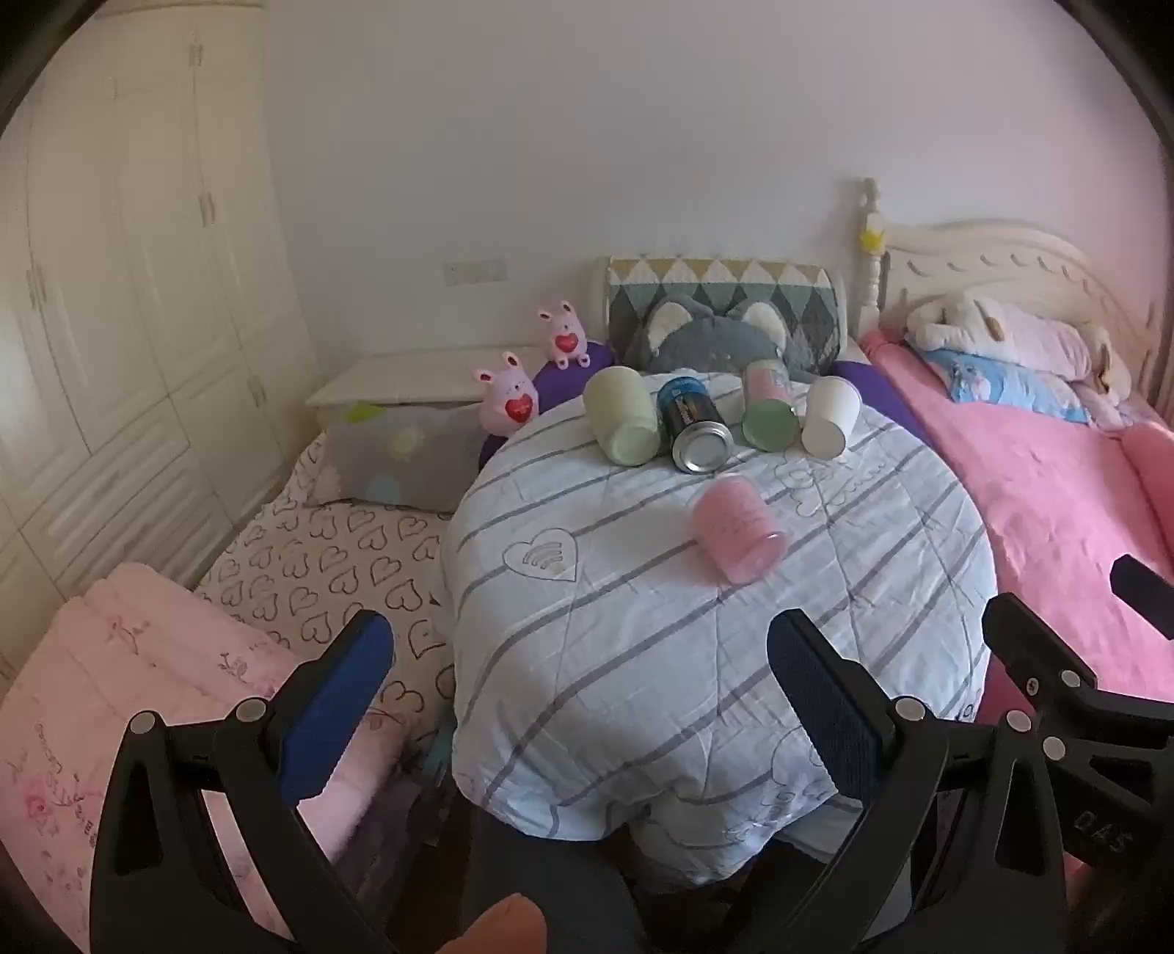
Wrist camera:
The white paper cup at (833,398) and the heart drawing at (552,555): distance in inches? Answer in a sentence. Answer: In the real scene, the white paper cup at (833,398) and the heart drawing at (552,555) are separated by 14.1 inches, point to point.
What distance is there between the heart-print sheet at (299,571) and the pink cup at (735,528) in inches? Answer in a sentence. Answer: Going straight from the heart-print sheet at (299,571) to the pink cup at (735,528) covers 43.7 inches.
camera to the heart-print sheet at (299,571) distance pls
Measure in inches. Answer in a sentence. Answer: From the lens, the heart-print sheet at (299,571) is about 39.8 inches away.
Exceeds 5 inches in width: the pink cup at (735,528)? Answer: Nope
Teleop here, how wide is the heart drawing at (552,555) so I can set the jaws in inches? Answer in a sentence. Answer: In reality, the heart drawing at (552,555) is 2.5 inches wide.
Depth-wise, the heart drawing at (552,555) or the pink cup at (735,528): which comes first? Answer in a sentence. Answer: The nearer to the camera, of the heart drawing at (552,555) and the pink cup at (735,528), is the pink cup.
